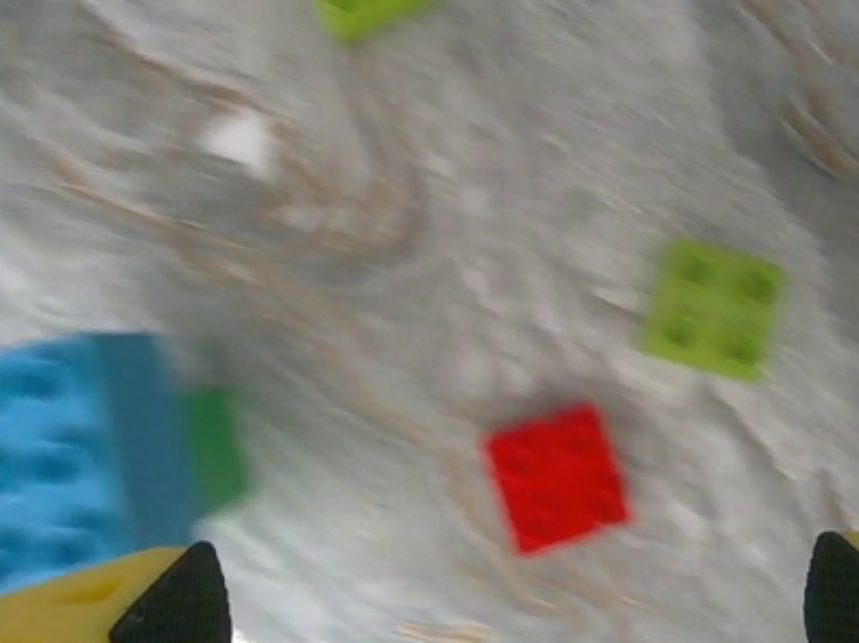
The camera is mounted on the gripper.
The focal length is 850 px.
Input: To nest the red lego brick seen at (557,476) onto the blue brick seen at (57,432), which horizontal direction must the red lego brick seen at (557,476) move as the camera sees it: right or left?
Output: Left.
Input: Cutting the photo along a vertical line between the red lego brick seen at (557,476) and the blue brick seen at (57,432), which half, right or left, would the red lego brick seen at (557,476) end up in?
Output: Right.
